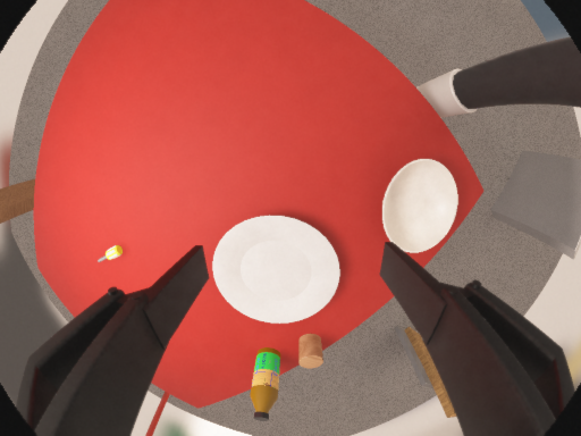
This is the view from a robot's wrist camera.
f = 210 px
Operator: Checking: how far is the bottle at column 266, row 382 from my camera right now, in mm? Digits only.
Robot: 339
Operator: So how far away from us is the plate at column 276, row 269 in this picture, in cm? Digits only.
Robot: 36.2
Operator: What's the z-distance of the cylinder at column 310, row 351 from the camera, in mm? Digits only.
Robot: 365
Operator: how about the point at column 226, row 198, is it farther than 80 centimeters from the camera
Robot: No
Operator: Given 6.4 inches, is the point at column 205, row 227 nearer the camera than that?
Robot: No
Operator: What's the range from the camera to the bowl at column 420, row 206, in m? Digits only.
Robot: 0.322
